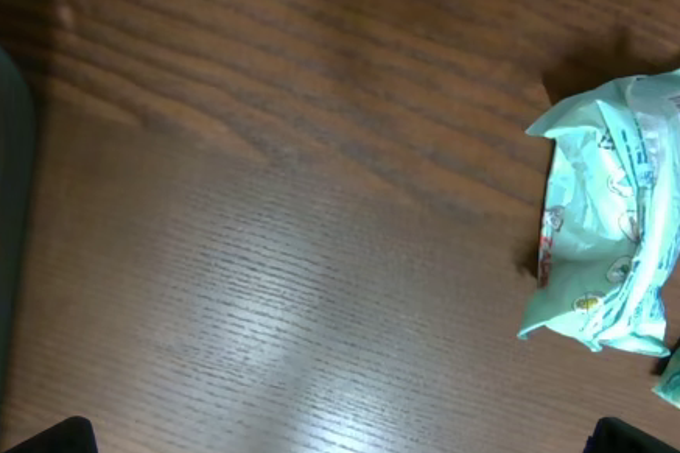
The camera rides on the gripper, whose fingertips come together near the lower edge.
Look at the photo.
Q: In the robot's wrist image, does the tool tip move up or down to aim at the teal packet @ (630, 129)? Answer in JSON.
A: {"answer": "up"}
Q: How far is the teal packet @ (630, 129) beyond where the jaws currently end, along the gripper axis in metres? Answer in JSON.
A: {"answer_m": 0.115}
Q: From the wrist camera, does the teal packet @ (630, 129) show up left or right of the gripper? Answer in JSON.
A: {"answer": "right"}
